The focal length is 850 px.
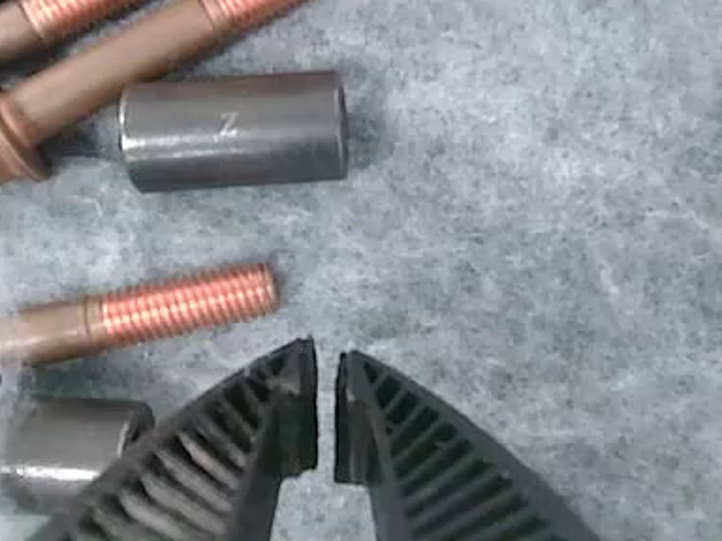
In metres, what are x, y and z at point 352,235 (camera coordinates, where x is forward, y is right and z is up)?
(0.144, -0.001, 0.006)

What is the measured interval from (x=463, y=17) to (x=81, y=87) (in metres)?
0.066

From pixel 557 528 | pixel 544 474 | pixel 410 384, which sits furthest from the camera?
pixel 544 474

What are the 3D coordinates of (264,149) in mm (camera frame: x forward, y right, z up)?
(133, -15, 19)

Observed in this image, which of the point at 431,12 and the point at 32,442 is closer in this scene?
the point at 32,442

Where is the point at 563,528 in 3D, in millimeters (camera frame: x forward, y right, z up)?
(91, 22, -27)

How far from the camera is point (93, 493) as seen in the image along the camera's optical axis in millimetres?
94

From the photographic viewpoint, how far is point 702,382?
0.137 m

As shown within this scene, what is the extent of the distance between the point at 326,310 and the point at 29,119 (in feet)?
0.190

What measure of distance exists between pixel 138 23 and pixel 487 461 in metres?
0.091

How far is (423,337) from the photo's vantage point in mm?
141

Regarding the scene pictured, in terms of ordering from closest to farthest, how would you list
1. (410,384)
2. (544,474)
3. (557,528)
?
1. (557,528)
2. (410,384)
3. (544,474)

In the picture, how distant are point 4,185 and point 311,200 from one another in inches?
2.08

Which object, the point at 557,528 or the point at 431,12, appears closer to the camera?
the point at 557,528

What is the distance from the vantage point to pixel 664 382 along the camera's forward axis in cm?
13.8

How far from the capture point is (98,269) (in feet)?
0.479

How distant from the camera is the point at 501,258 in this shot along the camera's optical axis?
14.2 centimetres

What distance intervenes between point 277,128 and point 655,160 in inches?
2.51

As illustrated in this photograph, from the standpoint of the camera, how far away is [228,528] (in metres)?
0.092

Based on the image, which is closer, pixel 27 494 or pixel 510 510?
pixel 510 510

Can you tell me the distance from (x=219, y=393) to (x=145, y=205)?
4.8cm

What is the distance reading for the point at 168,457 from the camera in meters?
0.101

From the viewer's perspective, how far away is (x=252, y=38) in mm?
149
